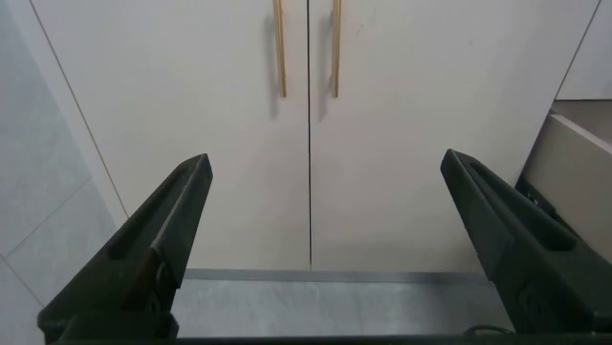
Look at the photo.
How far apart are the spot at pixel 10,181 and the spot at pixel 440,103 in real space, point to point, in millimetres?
Straight line: 692 millimetres.
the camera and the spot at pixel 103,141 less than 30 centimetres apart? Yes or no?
no
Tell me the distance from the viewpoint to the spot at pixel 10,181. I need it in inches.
It's 18.2 inches away.
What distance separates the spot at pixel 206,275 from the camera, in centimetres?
Depth: 83.9 centimetres.
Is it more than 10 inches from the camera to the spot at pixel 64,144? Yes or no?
yes
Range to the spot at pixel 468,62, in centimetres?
48.3 centimetres or so.
